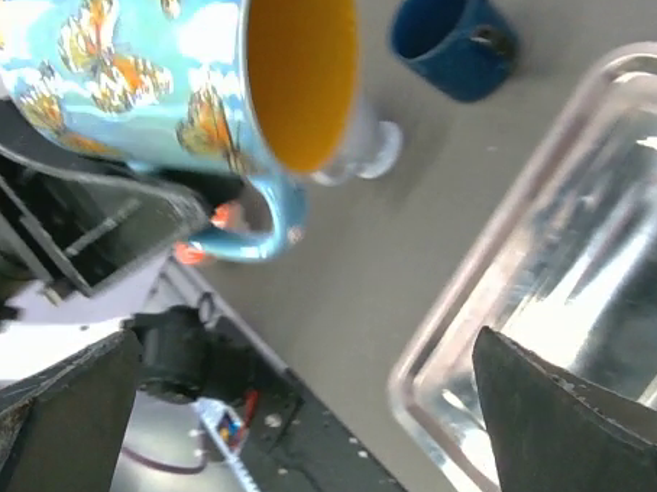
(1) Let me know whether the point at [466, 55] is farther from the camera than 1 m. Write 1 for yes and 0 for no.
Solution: 0
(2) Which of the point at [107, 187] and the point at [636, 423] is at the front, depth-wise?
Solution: the point at [636, 423]
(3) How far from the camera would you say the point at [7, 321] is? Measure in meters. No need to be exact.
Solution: 0.37 m
